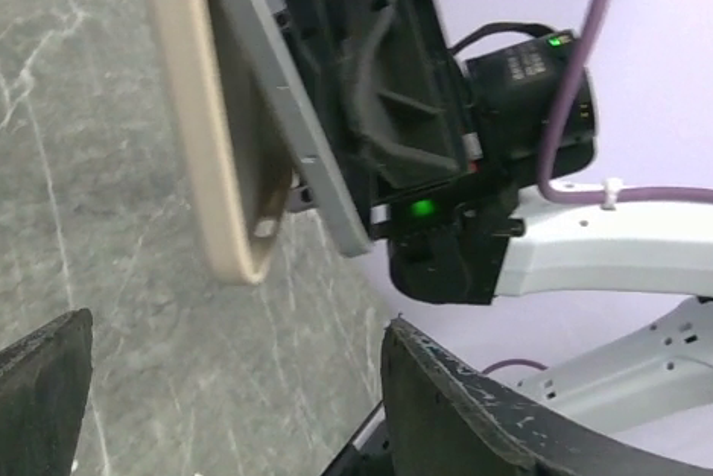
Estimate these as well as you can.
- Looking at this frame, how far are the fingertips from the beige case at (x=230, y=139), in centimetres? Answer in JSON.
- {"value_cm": 4.3}
